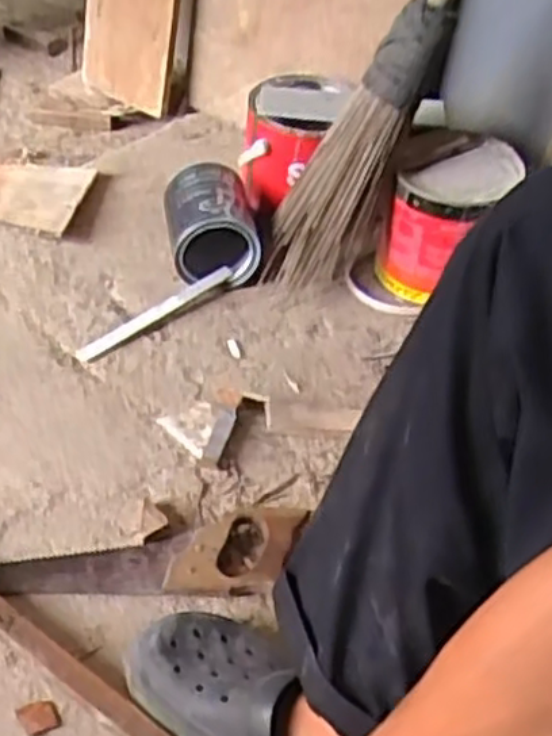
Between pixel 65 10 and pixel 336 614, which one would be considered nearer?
pixel 336 614

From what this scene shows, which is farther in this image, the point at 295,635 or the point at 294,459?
the point at 294,459

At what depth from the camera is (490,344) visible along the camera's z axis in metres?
0.489

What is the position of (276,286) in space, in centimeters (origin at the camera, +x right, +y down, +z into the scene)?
(-0.2, -10.1, 117.9)

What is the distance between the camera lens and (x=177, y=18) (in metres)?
1.444

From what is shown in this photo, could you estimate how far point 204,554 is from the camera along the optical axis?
0.861m

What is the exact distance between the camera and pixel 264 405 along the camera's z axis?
1.034m

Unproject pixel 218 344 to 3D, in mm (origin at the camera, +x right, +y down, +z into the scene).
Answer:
(-72, -27, 1117)

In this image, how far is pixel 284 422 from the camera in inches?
40.16

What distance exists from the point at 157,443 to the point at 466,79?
1.952 feet

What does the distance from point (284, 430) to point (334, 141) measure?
13.44 inches

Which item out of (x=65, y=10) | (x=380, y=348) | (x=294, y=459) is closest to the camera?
(x=294, y=459)

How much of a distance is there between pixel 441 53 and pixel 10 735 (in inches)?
34.91

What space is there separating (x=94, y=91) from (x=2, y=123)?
0.160 meters

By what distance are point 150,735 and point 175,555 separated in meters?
0.186

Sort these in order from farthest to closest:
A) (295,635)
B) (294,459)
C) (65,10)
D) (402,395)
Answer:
(65,10) > (294,459) > (295,635) > (402,395)

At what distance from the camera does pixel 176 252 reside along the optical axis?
3.723ft

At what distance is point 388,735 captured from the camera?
470 mm

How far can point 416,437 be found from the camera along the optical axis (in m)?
0.562

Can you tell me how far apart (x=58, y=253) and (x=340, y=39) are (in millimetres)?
498

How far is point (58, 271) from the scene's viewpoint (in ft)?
3.902

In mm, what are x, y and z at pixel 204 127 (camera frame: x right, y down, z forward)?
(-115, -371, 1476)

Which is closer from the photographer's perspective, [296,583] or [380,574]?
[380,574]
